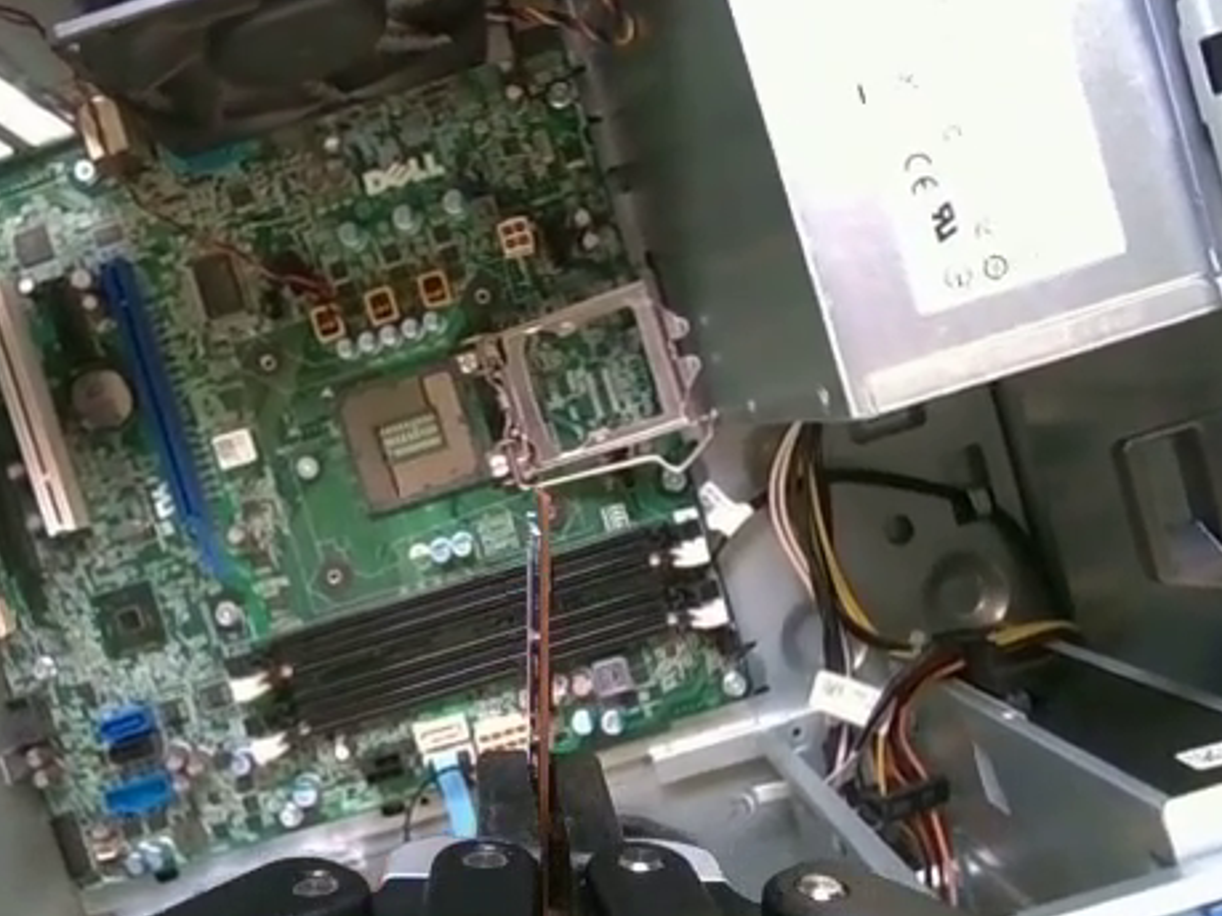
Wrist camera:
(1) In photo terms, if a rope tied to the square processor socket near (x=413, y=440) is pulled rightwards, does the square processor socket move toward the centre or away from the centre?
Solution: toward the centre
(2) When the square processor socket is dragged toward the photo's centre, which side of it leads, right or left?
Solution: right
(3) Relative to the green motherboard near (x=246, y=320), is the camera's pointing error a rightward one?
Solution: yes
